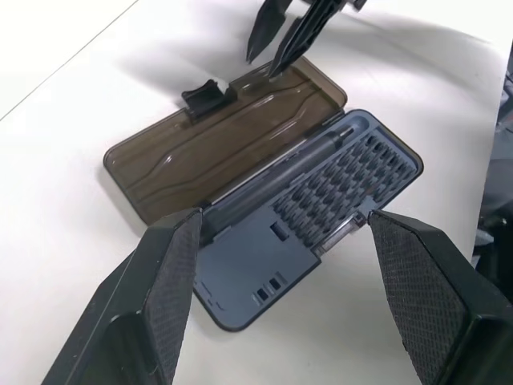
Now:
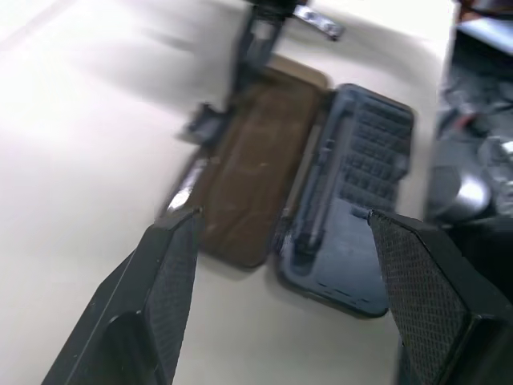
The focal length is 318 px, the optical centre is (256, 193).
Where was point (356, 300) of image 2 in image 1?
hidden
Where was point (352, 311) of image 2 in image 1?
hidden
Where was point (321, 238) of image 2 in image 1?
hidden
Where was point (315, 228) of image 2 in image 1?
hidden
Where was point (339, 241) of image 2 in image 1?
hidden
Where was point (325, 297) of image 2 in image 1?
hidden
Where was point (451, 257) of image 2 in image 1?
on the gripper
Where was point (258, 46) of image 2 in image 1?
moved
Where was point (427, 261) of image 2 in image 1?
on the gripper
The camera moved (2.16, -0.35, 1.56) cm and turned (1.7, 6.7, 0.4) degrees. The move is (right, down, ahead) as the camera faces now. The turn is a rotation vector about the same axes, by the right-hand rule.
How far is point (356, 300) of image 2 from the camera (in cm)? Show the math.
Same point in image 1: hidden, so can't triangulate
Depth by eye ≈ 20.9 cm
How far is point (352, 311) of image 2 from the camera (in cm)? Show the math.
Same point in image 1: hidden, so can't triangulate
Depth by eye ≈ 21.7 cm
